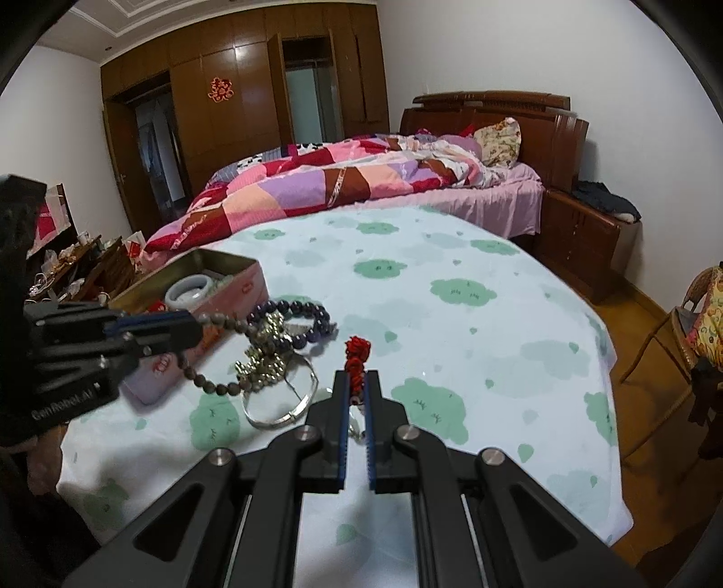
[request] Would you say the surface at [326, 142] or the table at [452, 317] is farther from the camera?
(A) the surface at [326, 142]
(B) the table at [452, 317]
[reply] (A)
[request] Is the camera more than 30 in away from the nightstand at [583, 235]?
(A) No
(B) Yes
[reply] (B)
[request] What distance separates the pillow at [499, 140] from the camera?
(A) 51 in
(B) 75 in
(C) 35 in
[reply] (A)
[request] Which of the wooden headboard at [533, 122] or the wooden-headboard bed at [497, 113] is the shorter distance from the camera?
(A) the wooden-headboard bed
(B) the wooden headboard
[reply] (B)
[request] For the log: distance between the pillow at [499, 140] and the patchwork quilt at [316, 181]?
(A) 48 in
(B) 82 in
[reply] (A)
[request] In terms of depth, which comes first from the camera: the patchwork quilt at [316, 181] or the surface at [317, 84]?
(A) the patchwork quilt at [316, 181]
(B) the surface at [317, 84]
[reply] (A)
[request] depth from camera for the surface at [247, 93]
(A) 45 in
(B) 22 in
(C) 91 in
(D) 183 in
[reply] (C)
